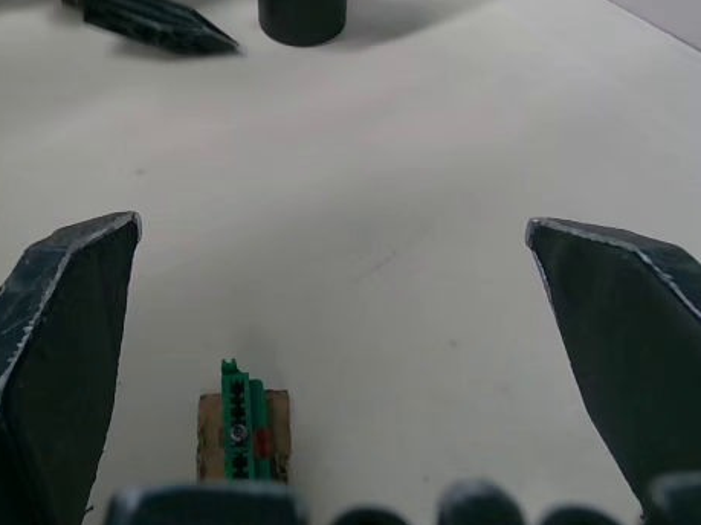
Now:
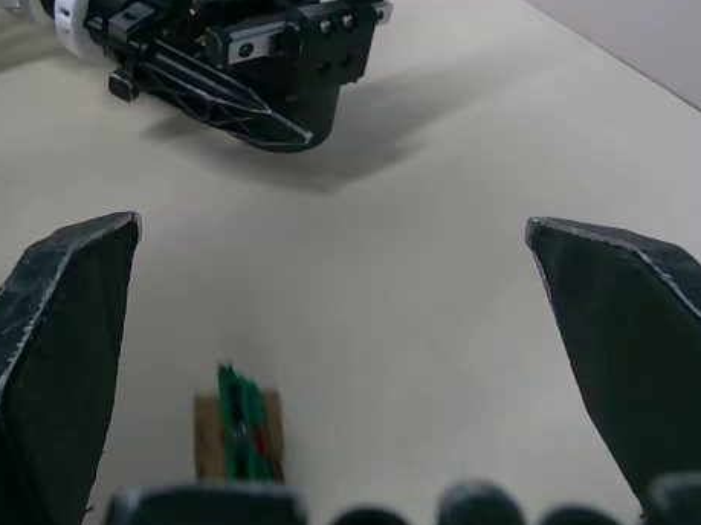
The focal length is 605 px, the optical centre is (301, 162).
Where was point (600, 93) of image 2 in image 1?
[652, 76]
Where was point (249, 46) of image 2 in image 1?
moved
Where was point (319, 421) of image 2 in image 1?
[327, 424]
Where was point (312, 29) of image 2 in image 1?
moved
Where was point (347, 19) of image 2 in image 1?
moved
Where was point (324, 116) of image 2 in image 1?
moved
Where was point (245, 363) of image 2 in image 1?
[252, 361]
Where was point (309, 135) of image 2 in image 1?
moved
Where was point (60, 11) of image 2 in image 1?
moved
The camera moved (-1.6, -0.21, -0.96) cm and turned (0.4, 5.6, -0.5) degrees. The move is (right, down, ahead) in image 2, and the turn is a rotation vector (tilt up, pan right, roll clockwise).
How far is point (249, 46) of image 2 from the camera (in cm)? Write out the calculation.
In image 1: it moved, so can't triangulate
Depth by eye ≈ 21.3 cm
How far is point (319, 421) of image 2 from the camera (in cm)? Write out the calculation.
In image 1: (327, 424)
Lens distortion: small
Corrected for the turn = (327, 424) rotated by (-0.4, -5.6, 0.5) degrees = (265, 429)
Disparity in x = 265 - 319 = -54 px
Pixels from centre = 265 - 301 = -36 px
Depth = (focal length · move right - pixels from centre · move ahead) / disparity = (605 · (-1.6) - (-36) · (-0.96)) / (-54) = (-968 - 34.56) / (-54) = -1002.56 / (-54) = 18.6 cm
